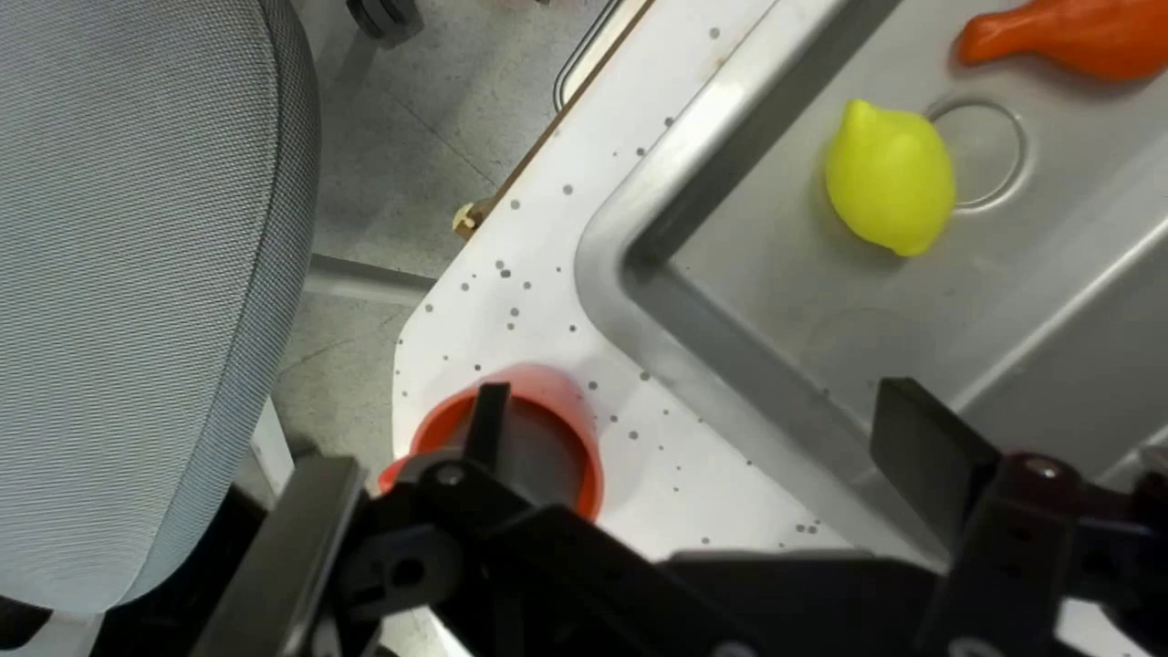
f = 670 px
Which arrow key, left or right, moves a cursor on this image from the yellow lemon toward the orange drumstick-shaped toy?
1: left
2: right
2
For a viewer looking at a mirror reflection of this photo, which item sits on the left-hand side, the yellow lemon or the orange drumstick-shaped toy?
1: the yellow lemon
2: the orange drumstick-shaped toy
2
